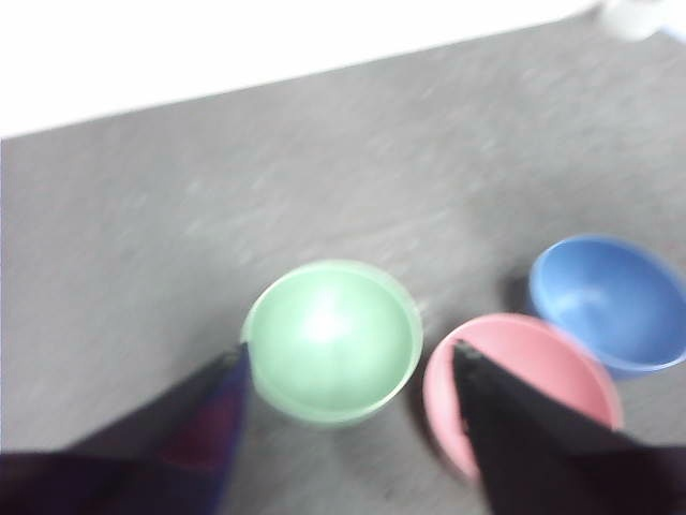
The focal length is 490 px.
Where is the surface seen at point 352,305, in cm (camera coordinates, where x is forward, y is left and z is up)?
(48.5, -0.1, -4.7)

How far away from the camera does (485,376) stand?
0.347 ft

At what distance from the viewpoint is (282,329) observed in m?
0.468

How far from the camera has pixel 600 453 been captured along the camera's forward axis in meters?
0.070

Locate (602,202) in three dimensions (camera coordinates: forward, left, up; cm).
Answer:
(64.8, -33.3, 7.4)

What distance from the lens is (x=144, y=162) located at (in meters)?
0.672

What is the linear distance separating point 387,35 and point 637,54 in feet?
1.557

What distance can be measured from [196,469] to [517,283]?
51.2 cm

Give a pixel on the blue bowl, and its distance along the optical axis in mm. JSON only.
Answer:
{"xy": [612, 302], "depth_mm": 520}

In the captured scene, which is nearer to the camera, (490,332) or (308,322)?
(490,332)

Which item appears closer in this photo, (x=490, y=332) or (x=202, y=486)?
(x=202, y=486)

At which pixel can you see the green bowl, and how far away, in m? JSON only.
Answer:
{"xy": [331, 339], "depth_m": 0.492}

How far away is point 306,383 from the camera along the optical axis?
0.470 metres

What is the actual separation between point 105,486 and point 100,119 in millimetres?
784

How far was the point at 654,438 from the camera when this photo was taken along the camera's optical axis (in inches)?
17.56

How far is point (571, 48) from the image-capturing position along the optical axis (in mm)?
914

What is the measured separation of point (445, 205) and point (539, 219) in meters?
0.120

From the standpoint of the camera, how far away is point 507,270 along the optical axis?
56.8 centimetres
